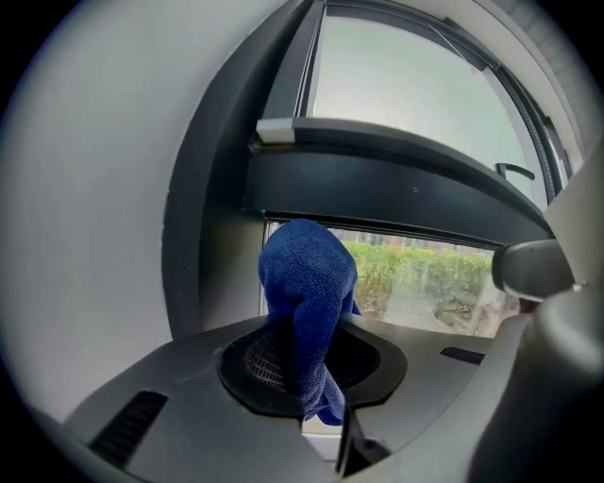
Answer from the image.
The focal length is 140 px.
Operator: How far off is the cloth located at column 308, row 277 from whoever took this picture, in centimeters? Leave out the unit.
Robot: 7.7
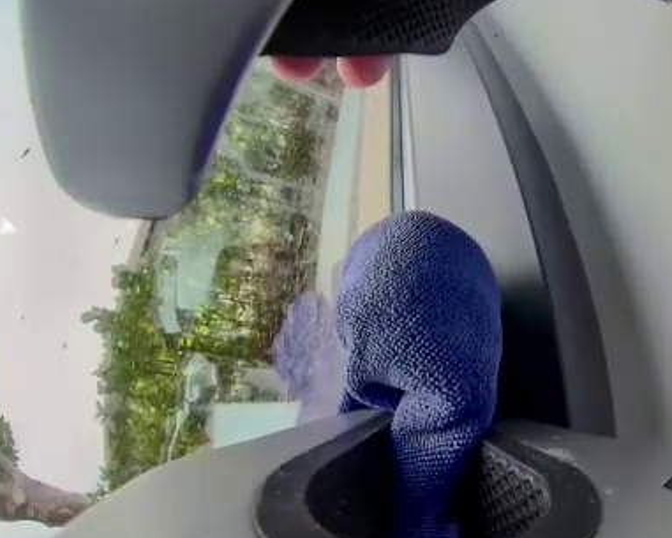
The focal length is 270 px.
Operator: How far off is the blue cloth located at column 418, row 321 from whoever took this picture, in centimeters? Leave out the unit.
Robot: 7.3
